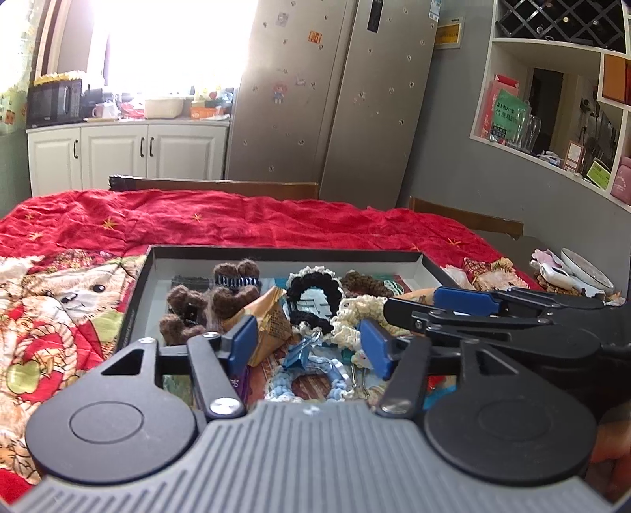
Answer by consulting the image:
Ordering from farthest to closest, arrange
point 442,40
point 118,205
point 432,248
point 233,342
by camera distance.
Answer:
point 442,40 → point 432,248 → point 118,205 → point 233,342

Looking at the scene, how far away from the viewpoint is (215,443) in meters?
0.046

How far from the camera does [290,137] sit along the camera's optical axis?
125.2 centimetres

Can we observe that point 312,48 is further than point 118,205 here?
Yes

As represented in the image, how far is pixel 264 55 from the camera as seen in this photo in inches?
40.58

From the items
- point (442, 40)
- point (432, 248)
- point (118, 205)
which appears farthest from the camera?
point (442, 40)

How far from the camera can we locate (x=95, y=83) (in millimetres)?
1233

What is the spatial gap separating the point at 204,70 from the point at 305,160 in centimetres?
109.8

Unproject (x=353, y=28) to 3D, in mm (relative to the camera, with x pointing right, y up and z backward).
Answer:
(186, 1012, -1048)

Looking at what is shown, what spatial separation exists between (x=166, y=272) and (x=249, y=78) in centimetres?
110.5

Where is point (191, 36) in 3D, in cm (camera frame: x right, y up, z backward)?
(-81.8, 145.3, -147.3)

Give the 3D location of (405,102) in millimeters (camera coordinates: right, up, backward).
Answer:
(470, 750, -1302)

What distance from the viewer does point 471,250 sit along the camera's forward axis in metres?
0.501

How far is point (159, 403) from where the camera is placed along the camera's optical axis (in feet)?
0.184

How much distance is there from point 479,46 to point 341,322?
4.924 ft

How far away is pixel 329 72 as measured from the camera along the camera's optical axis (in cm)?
113.9

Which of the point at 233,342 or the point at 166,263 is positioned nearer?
the point at 233,342

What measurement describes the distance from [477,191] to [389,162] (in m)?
0.497

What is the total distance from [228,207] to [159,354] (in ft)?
1.253

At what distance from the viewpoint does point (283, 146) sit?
126.3 centimetres

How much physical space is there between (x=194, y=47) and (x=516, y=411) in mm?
2207

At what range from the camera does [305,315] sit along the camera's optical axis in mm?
237

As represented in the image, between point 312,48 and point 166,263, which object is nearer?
point 166,263
